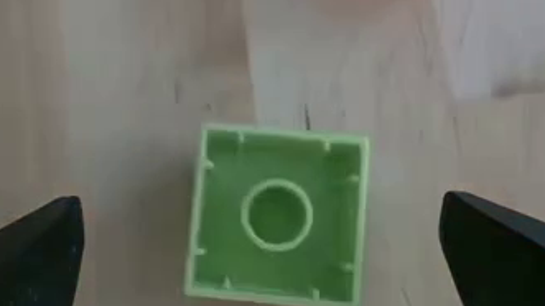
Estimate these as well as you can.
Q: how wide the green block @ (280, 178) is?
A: Roughly 32 mm.
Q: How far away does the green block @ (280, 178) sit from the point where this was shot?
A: Roughly 104 mm.
